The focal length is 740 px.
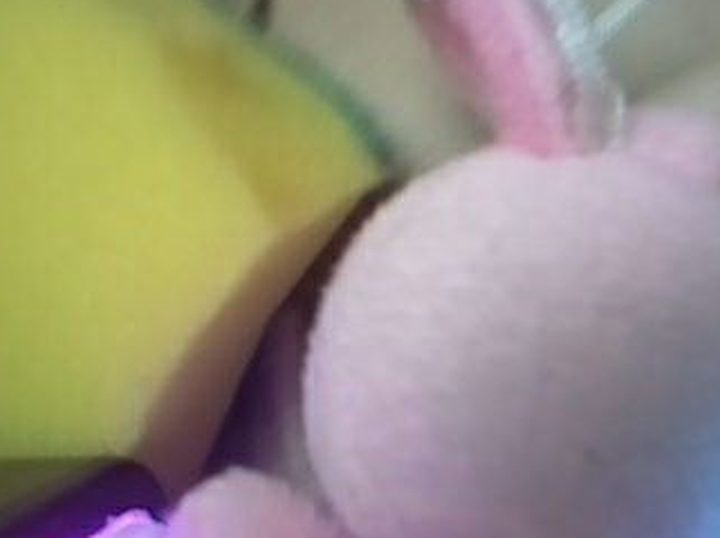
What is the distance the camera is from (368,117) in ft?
0.282

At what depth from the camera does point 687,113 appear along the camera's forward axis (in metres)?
0.078

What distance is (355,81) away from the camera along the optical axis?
89 millimetres

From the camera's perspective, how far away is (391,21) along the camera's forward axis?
89 millimetres

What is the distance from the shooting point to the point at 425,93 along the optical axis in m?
0.087

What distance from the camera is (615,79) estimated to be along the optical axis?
0.265ft

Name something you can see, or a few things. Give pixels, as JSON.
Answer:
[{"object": "pink bunny", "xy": [555, 442]}]
